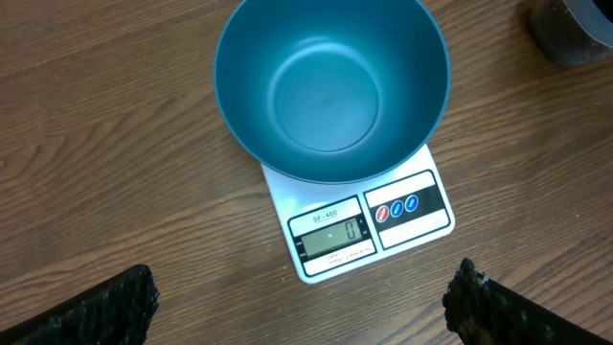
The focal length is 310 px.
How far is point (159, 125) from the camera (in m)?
0.321
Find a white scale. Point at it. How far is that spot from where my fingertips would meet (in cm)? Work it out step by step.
Where the fingertips would meet: at (304, 283), depth ≈ 9.5 cm
White scale: at (351, 223), depth ≈ 28.4 cm
Forward = object depth − fingertip depth = 28.4 − 9.5 = 18.9 cm
Right of the fingertips ≈ 4.2 cm
Down from the fingertips ≈ 1.2 cm
Distance = √(forward² + right² + down²) = √(18.9² + 4.2² + 1.2²) = 19.4 cm
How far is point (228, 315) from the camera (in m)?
0.286
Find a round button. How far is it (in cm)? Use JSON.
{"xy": [412, 202], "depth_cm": 28.6}
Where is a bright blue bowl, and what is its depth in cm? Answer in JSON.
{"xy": [332, 68], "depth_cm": 28.9}
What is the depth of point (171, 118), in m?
0.322
